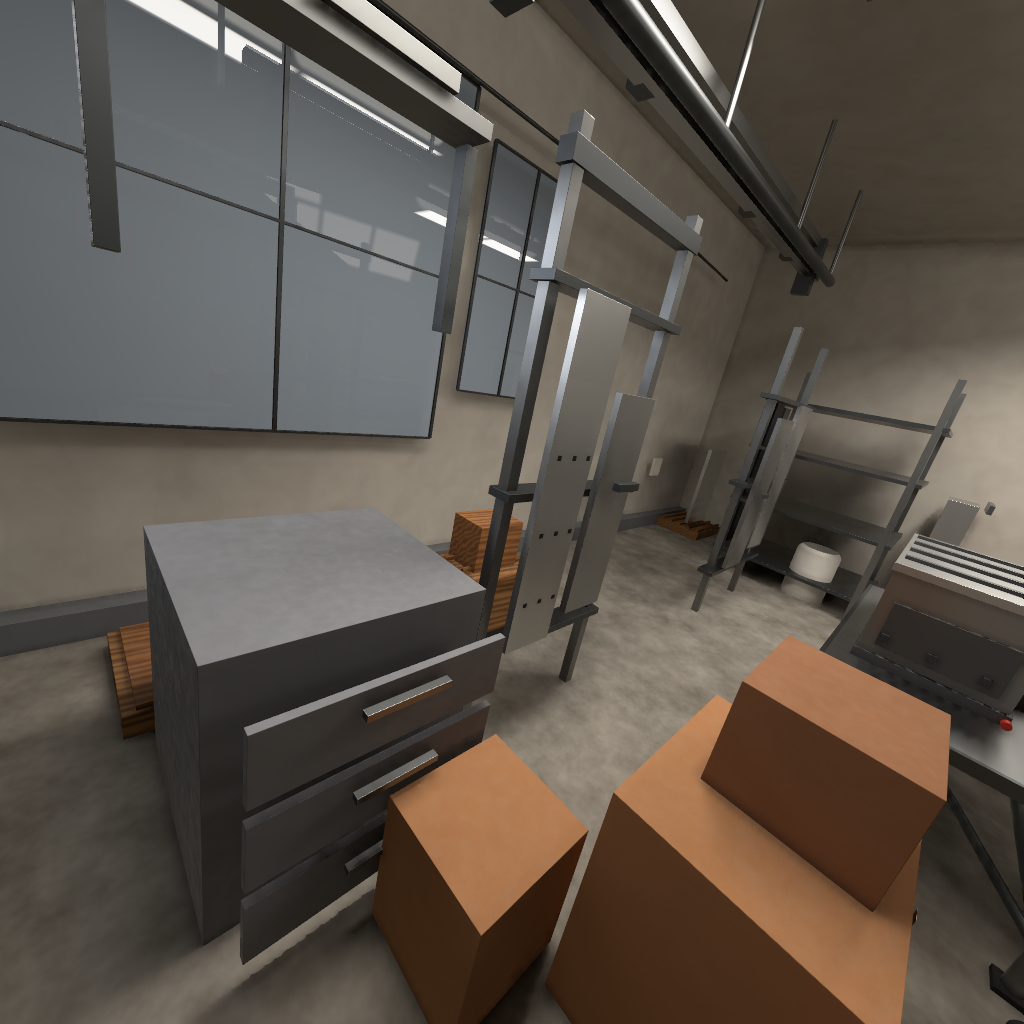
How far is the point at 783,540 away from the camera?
21.791 feet

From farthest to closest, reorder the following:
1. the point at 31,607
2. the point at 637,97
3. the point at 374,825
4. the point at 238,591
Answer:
the point at 31,607 → the point at 637,97 → the point at 374,825 → the point at 238,591

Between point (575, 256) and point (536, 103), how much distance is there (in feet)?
3.653

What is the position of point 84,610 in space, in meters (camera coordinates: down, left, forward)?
(0.533, 2.311, 2.413)

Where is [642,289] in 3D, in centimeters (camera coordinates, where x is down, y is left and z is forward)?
(-245.0, -143.7, 491.5)

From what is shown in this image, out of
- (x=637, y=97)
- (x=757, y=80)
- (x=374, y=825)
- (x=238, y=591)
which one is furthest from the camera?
(x=757, y=80)

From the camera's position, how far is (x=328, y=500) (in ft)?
10.776

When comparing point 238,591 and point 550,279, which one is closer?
point 238,591

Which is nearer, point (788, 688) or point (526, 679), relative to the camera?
point (788, 688)

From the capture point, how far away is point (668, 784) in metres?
1.260

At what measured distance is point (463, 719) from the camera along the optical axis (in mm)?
1594

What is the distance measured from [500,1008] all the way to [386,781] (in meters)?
0.806

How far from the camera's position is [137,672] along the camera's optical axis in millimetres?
2132

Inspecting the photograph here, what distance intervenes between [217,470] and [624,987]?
9.902 feet

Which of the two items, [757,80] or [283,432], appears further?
[757,80]

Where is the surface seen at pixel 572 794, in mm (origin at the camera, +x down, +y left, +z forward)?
(1360, -291, 2148)

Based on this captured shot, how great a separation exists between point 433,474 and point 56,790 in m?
2.772

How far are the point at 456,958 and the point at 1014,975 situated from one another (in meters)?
2.173

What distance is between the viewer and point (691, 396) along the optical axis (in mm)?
6597

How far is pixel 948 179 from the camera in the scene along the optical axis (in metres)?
4.013

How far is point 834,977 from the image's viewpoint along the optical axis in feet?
2.931

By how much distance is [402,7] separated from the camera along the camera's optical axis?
8.305 ft

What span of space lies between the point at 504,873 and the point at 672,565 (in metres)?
4.615
